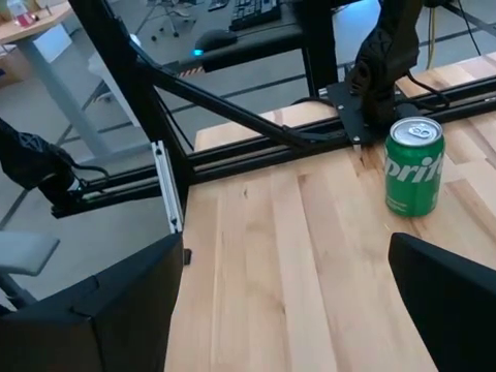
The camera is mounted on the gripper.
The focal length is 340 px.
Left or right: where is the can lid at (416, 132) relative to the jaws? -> Right.
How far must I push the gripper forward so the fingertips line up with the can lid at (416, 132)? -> 11.1 in.
